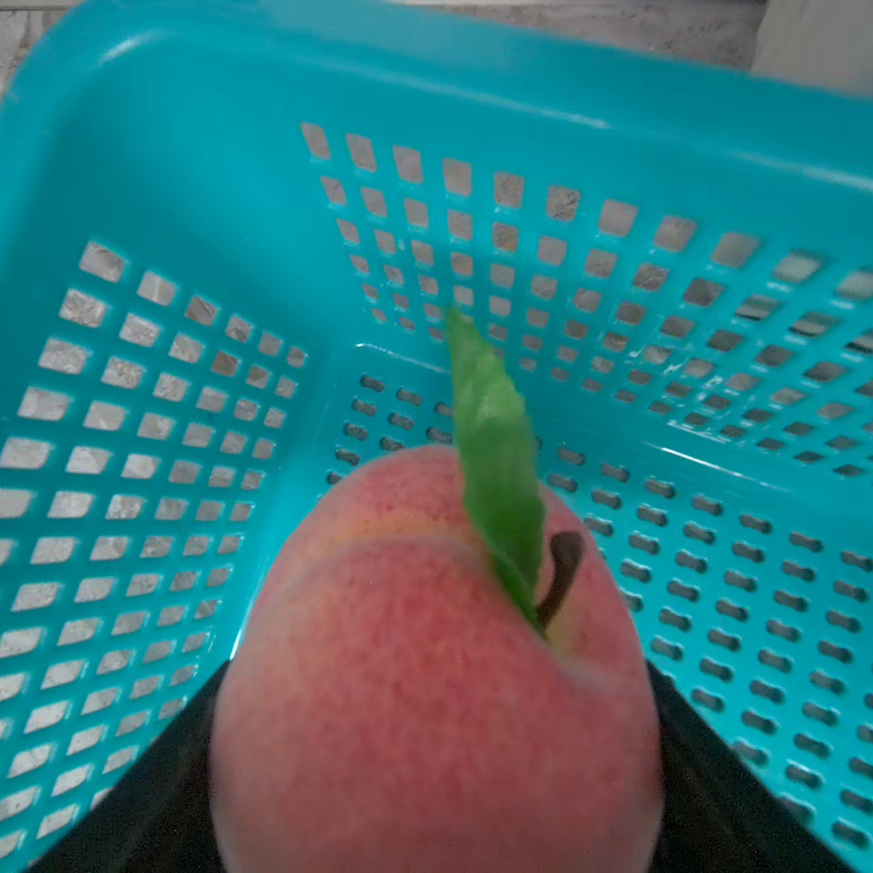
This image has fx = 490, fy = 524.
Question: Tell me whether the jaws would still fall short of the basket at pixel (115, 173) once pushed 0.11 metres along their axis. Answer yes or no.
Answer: no

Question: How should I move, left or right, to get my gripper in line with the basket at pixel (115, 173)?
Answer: left

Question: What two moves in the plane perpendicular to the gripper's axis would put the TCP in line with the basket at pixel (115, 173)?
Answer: left: 0.068 metres, up: 0.084 metres

